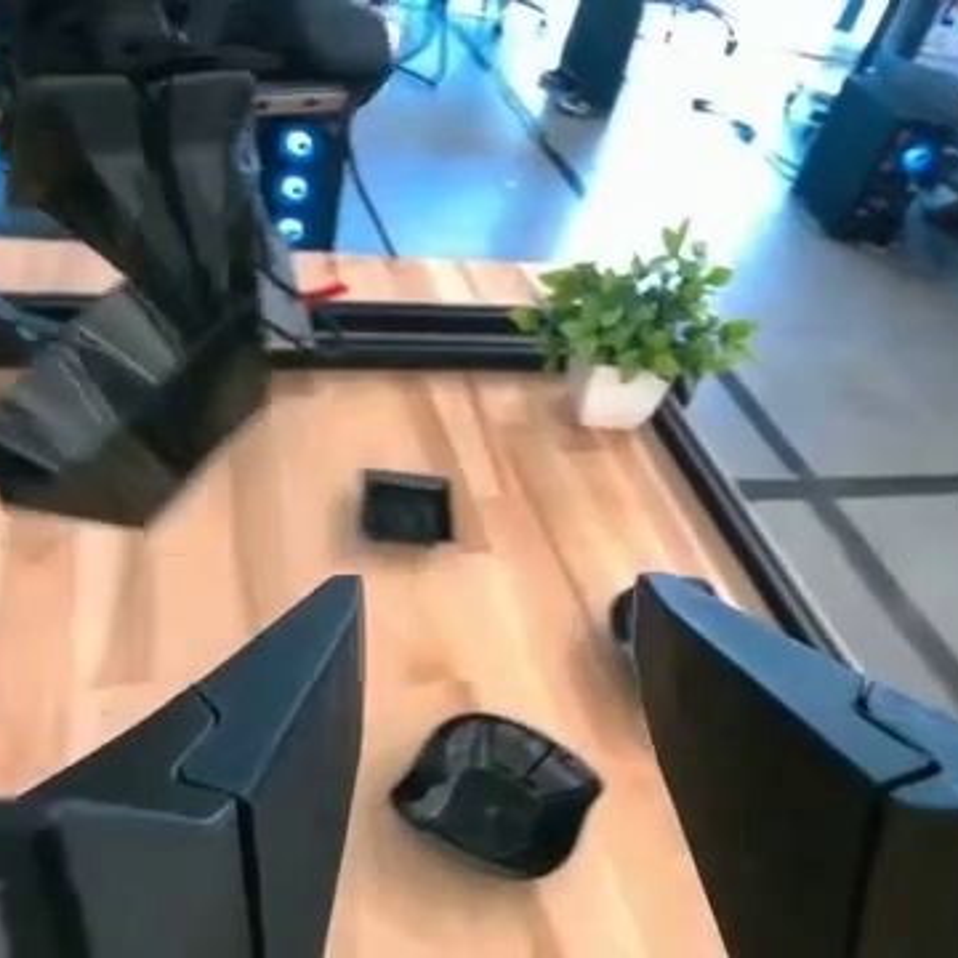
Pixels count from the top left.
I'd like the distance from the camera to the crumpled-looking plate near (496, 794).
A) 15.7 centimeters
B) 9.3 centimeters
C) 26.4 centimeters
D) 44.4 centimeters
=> D) 44.4 centimeters
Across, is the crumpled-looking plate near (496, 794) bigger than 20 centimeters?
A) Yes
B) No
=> B) No
